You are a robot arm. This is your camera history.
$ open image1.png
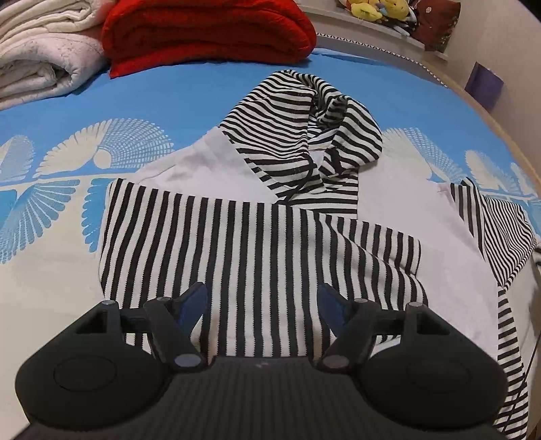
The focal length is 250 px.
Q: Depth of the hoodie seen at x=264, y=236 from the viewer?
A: 10.7in.
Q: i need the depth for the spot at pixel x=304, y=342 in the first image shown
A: 8.3in.
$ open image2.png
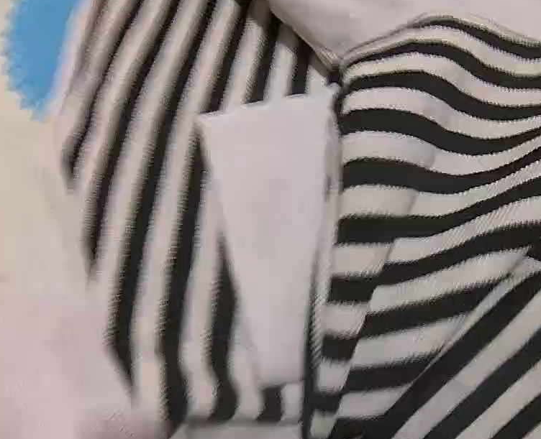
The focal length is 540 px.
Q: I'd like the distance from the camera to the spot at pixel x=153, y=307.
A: 7.0in.
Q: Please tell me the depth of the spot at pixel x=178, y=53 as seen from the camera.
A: 8.9in.
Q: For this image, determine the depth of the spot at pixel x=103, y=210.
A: 7.9in.
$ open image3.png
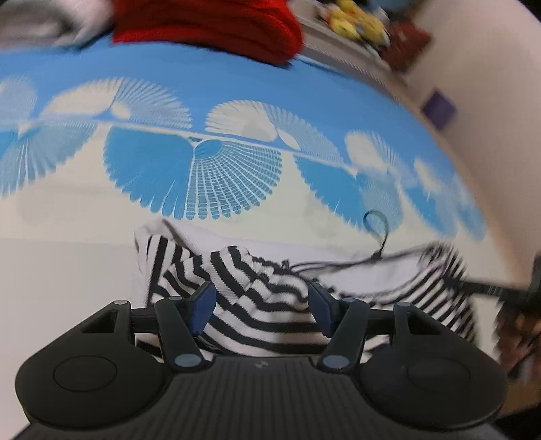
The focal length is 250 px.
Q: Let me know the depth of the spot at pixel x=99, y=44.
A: 17.9in.
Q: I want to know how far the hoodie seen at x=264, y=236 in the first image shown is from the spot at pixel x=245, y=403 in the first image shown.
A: 9.0in.
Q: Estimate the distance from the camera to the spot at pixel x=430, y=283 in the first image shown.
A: 10.1in.
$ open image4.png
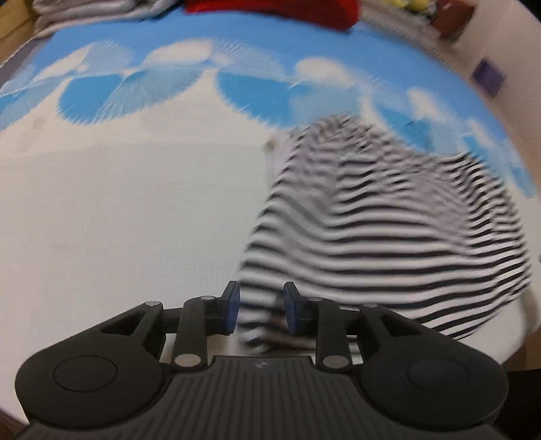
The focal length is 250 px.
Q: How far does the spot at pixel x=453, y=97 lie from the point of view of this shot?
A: 24.1in.
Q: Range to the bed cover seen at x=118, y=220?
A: 9.0in.
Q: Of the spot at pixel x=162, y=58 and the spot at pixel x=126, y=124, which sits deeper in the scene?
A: The spot at pixel x=162, y=58.
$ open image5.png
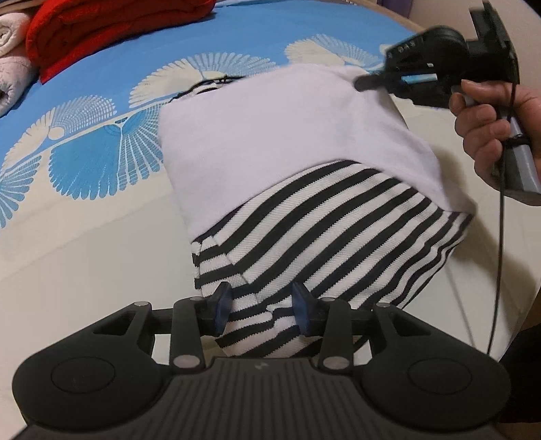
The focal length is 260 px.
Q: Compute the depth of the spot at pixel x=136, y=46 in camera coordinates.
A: 18.7in.
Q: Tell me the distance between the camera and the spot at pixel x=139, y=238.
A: 8.3in.
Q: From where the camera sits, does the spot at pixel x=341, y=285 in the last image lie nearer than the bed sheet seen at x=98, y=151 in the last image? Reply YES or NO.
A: YES.
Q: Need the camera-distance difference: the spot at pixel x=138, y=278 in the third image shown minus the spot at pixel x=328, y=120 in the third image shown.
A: -14.3in.
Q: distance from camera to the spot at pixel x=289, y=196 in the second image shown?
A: 7.5in.
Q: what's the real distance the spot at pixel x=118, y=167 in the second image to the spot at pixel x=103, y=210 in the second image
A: 0.7in.
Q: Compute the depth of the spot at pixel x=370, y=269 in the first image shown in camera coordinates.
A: 9.9in.
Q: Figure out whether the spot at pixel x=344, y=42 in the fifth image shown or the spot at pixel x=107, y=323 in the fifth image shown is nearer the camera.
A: The spot at pixel x=107, y=323 in the fifth image shown.
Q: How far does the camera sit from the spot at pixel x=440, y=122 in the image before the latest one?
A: 18.7in.
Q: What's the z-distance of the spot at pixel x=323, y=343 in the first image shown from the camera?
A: 8.3in.
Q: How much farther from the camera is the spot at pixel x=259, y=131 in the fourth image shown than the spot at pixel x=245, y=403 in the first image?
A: 10.8in.
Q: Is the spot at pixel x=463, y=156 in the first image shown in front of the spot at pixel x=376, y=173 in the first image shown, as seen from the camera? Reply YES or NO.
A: NO.
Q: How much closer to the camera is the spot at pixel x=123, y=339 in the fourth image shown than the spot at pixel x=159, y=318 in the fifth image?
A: 1.0in.
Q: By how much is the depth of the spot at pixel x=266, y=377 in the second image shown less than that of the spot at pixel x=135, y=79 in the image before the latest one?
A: 6.9in.
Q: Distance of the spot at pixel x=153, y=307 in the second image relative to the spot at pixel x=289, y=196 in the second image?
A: 2.4in.
